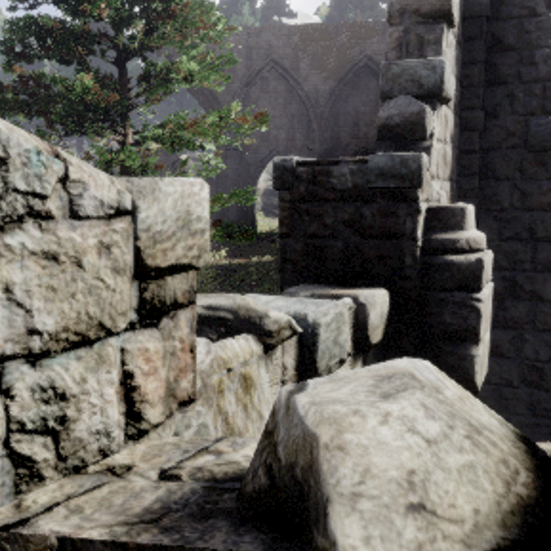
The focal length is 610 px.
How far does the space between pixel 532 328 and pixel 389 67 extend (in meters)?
4.98

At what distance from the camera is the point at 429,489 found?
2.83 ft

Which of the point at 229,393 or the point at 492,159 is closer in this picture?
the point at 229,393

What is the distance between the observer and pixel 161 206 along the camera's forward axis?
1763 mm

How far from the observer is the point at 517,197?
10029 millimetres

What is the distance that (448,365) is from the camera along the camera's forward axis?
5.58 m

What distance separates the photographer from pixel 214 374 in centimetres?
279

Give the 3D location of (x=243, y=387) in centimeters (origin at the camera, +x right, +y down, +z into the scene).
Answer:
(-18, 58, 308)

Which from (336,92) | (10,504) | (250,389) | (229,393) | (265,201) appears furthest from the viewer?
(265,201)

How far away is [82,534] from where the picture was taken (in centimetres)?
103

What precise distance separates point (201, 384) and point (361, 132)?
26593mm

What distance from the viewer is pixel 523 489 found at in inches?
36.8

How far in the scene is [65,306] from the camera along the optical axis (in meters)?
1.45

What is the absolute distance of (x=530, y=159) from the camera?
32.5ft

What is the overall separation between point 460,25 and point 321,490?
31.5 ft

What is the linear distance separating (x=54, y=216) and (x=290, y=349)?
240cm

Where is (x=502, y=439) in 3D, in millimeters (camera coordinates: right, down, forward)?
(388, 288, 1095)

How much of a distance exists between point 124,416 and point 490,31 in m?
9.89

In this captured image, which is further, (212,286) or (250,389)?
(212,286)

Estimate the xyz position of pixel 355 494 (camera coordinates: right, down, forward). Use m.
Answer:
(0.10, 0.30, 0.82)

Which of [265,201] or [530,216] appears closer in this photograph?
[530,216]

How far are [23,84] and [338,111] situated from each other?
16.7m

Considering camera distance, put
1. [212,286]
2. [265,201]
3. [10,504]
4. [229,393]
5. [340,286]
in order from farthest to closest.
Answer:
[265,201] → [212,286] → [340,286] → [229,393] → [10,504]
